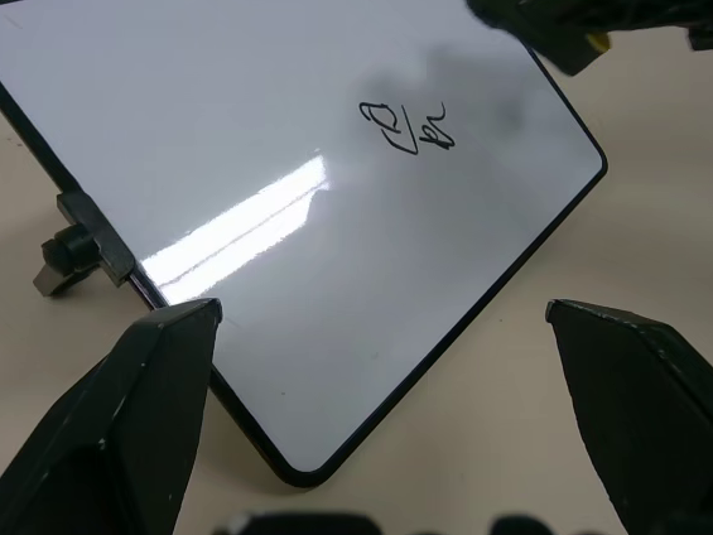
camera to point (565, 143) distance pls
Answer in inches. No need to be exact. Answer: 11 in
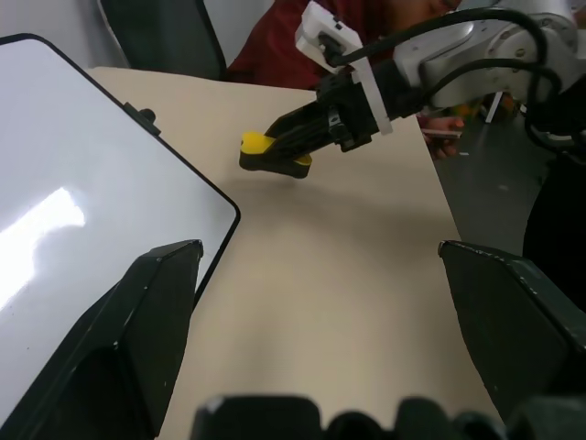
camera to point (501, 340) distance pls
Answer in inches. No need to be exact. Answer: 3 in
